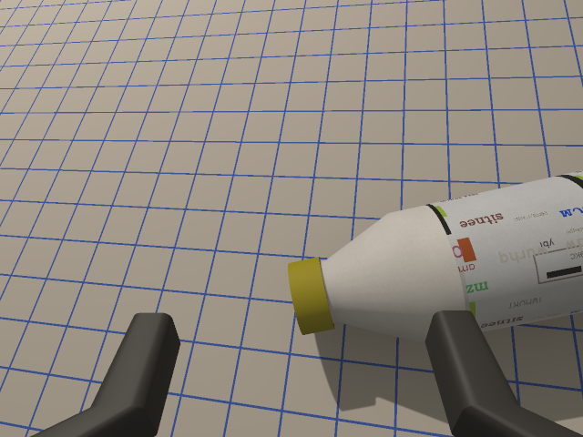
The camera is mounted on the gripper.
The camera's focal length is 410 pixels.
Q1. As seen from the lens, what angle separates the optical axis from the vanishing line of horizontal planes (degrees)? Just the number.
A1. 61

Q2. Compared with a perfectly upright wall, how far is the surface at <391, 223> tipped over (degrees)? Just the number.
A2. 47

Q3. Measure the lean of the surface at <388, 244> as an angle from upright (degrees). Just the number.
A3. 62

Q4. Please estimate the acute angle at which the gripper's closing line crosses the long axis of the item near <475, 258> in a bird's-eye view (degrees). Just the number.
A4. 9

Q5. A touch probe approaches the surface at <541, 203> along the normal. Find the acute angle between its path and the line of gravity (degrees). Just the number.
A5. 17

